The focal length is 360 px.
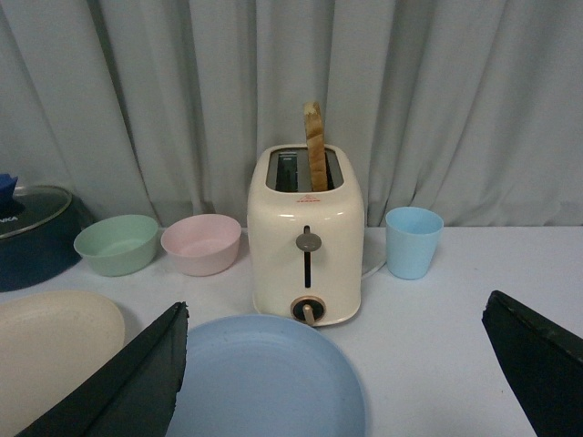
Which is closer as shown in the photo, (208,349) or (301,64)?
(208,349)

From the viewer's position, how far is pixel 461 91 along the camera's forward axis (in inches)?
18.86

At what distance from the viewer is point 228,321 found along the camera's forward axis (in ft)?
1.348

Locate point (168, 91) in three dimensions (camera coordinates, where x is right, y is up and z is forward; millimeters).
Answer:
(-163, 175, 479)

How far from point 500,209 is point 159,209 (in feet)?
1.882

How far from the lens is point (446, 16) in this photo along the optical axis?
0.428m

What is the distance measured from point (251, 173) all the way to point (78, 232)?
0.285m

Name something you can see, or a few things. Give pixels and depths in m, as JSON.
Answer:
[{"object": "blue plate", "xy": [265, 377], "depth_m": 0.371}, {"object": "cream plate", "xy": [50, 350], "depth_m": 0.407}]

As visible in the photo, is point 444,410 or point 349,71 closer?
point 444,410

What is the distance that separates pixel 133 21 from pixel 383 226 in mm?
478

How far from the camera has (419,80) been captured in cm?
47.5

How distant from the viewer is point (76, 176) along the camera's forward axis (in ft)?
1.863

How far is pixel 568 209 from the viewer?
60.3 centimetres

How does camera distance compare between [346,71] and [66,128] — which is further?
[66,128]

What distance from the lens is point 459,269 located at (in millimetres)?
529

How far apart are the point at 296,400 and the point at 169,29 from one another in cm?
44.7

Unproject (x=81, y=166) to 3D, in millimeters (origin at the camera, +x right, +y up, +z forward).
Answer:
(-325, 88, 557)

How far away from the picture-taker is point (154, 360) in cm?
8.3
